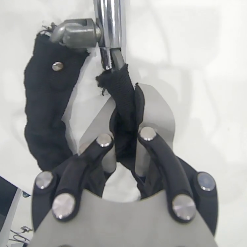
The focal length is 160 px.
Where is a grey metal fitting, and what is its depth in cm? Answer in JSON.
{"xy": [78, 32], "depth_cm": 8.8}
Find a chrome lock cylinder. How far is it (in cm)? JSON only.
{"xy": [109, 14], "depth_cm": 8.6}
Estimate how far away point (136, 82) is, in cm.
12.6
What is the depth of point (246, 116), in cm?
13.6
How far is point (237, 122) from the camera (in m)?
0.139
